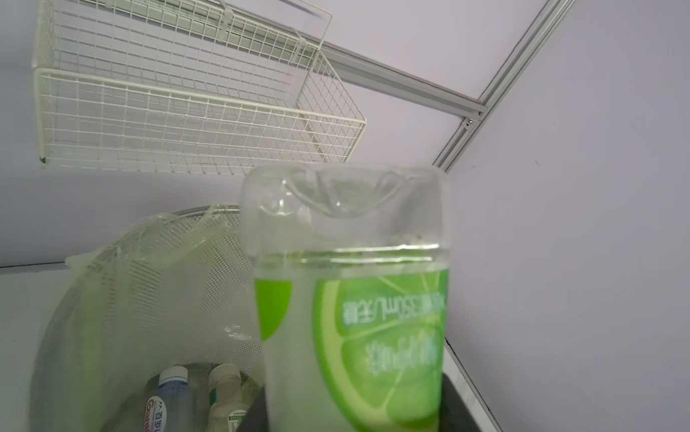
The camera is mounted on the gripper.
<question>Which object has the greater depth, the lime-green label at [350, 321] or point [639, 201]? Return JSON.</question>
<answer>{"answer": "point [639, 201]"}</answer>
